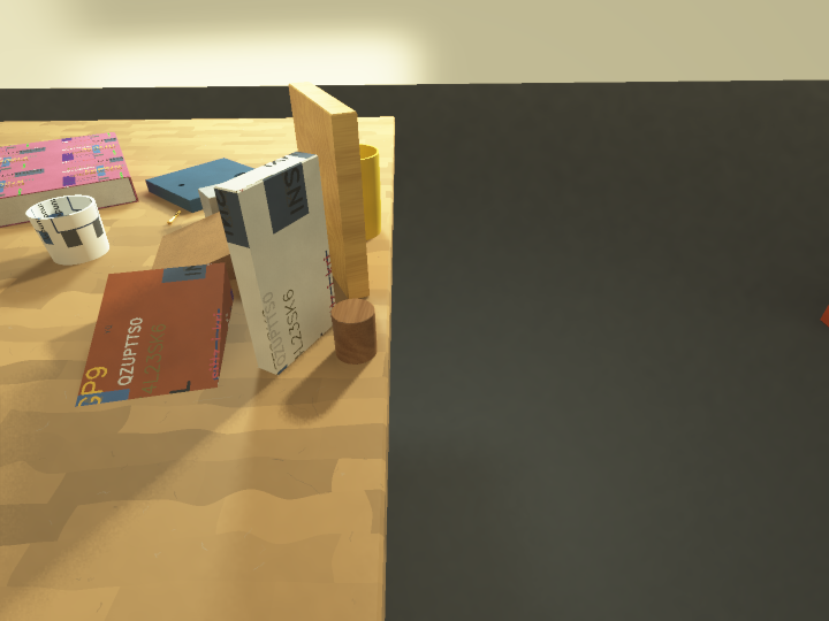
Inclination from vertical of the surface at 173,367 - 73°
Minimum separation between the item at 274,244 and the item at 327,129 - 3 cm
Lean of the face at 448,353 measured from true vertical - 90°
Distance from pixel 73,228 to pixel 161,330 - 17 cm
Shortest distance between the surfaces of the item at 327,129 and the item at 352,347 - 5 cm
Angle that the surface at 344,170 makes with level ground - 90°
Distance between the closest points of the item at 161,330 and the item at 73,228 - 10 cm
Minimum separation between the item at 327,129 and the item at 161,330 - 8 cm
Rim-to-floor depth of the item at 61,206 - 4 cm
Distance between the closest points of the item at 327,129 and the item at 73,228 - 18 cm
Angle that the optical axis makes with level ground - 35°
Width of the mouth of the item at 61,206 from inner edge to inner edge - 5 cm
